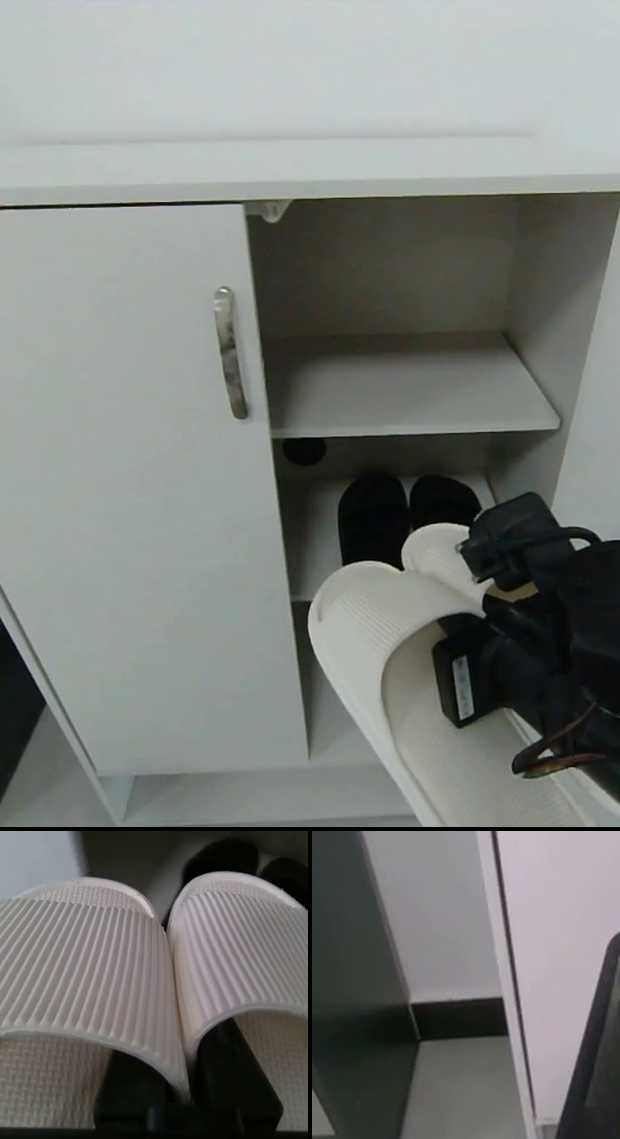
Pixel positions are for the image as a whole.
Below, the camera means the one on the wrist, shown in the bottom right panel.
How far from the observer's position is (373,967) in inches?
27.73

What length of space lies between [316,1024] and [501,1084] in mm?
318

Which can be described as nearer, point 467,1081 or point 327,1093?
point 327,1093

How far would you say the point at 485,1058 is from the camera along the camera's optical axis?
841 mm

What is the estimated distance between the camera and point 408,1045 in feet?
2.704

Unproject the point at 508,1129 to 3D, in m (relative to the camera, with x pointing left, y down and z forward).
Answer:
(-0.055, 0.181, 0.750)

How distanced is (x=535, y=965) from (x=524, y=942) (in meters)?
0.023

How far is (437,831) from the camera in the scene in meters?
0.680

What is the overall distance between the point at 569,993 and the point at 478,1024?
41.0 cm

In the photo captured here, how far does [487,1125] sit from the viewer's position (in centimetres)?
75.9

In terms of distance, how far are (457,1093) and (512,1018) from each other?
0.349 meters

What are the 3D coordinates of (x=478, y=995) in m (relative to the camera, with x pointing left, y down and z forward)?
(-0.020, 0.015, 0.834)

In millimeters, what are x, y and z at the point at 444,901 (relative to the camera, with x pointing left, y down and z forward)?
(23, -102, 741)

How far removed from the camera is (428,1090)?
0.814m

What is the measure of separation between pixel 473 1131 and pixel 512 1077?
0.093 meters

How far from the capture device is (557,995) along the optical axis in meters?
0.460

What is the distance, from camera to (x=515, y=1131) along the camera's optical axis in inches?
29.31

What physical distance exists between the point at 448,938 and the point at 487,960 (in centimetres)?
5.9

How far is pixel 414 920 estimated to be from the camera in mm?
763
